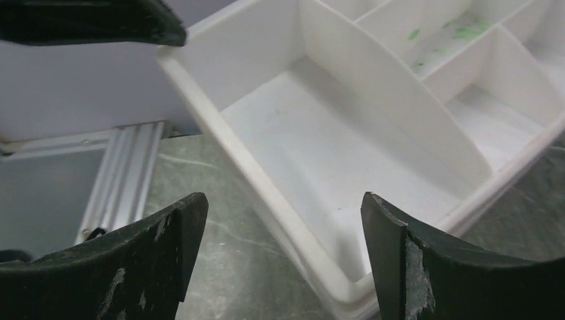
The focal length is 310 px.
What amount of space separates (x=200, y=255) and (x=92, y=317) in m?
0.341

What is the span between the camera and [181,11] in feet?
1.174

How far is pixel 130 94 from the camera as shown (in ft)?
1.548

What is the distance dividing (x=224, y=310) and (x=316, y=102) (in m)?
0.265

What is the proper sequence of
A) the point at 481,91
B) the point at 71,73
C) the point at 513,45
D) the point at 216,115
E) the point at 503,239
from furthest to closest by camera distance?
the point at 71,73 → the point at 503,239 → the point at 481,91 → the point at 513,45 → the point at 216,115

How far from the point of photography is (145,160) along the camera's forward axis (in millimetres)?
487

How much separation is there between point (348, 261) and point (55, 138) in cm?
57.7

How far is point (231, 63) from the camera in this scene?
209mm

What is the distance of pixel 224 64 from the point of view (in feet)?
0.676

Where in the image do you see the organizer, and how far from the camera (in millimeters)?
(331, 156), 193 millimeters

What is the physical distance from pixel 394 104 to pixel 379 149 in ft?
0.093

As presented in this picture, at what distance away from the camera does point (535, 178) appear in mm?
363

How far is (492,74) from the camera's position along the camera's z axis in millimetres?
197

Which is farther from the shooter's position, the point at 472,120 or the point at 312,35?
the point at 312,35

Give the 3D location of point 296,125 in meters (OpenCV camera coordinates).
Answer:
(0.010, -0.023, 0.210)

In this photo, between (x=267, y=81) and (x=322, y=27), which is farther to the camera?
(x=267, y=81)

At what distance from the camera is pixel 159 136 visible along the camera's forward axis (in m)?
0.507

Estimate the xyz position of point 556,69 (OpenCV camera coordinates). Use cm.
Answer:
(18.0, -5.9, 19.6)
